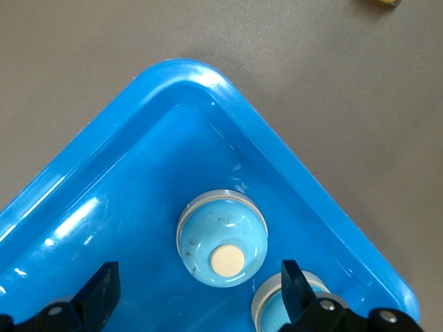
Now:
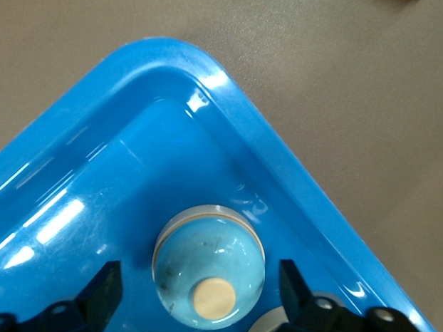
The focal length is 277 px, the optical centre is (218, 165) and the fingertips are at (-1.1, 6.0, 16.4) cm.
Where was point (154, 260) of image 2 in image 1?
[178, 234]
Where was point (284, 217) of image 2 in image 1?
[282, 197]
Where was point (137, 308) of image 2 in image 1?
[164, 275]
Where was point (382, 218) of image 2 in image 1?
[367, 197]
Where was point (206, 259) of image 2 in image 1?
[220, 231]
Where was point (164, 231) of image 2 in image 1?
[186, 211]
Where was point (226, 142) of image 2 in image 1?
[232, 138]
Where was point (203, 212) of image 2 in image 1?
[215, 195]
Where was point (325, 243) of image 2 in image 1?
[318, 219]
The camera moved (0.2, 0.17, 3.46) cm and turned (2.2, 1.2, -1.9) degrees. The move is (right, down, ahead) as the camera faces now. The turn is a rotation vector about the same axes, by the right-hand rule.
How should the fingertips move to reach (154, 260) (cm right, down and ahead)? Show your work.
Same point in image 1: (178, 234)
Lens distortion: small
Corrected for the turn = (178, 234) rotated by (-2.2, -1.2, 1.9) degrees = (169, 244)
Parallax in y = 244 - 260 = -16 px
Pixels from centre = 244 - 165 = 79 px
Depth = (focal length * move down - pixels from centre * move ahead) / parallax = (277 * 0.17 - 79 * 3.46) / (-16) = (47.09 - 273.34) / (-16) = -226.25 / (-16) = 14.1 cm
Right of the camera = (x - centre x) * depth / focal length = (154 - 218) * 14.1 / 277 = -3.3 cm
Down from the camera = (y - centre y) * depth / focal length = (260 - 165) * 14.1 / 277 = 4.8 cm
From the fingertips = (right, down, depth) - fingertips = (-3.3, 4.8, 14.1) - (-1.1, 6.0, 16.4) = (-2.2, -1.2, -2.3) cm
Between the fingers? maybe
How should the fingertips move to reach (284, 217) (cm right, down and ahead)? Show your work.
Same point in image 1: (282, 197)
Lens distortion: small
Corrected for the turn = (282, 197) rotated by (-2.2, -1.2, 1.9) degrees = (275, 210)
Parallax in x = 275 - 284 = -9 px, too small to triangulate
Depth by eye ~ 16.1 cm
Right of the camera = (x - centre x) * depth / focal length = (284 - 218) * 16.1 / 277 = 3.8 cm
Down from the camera = (y - centre y) * depth / focal length = (217 - 165) * 16.1 / 277 = 3.0 cm
From the fingertips = (right, down, depth) - fingertips = (3.8, 3.0, 16.1) - (-1.1, 6.0, 16.4) = (4.9, -3.0, -0.3) cm
Between the fingers? no
